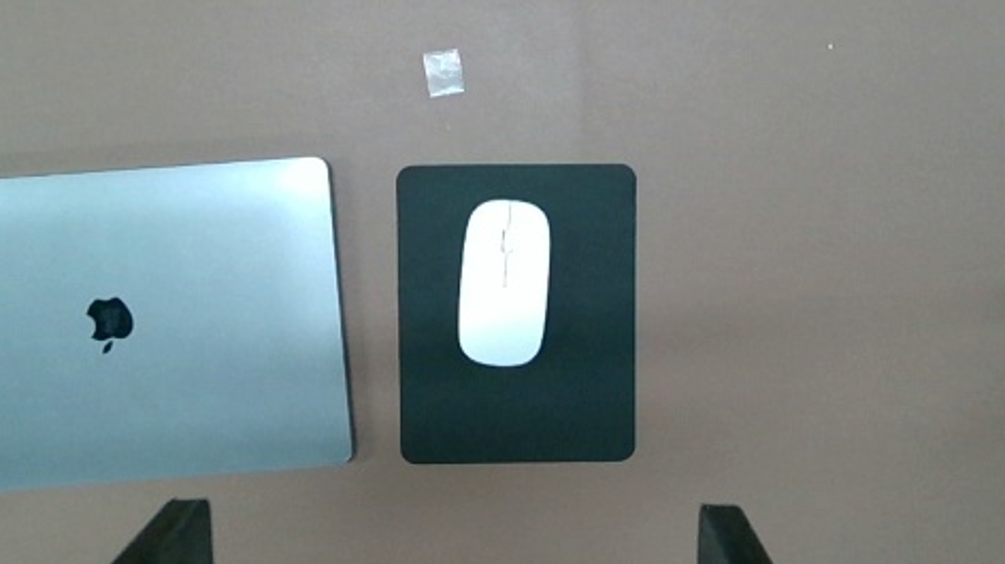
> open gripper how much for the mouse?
roughly 6 cm
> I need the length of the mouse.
roughly 11 cm
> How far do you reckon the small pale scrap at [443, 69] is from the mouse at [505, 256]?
roughly 13 cm
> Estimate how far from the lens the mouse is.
roughly 55 cm
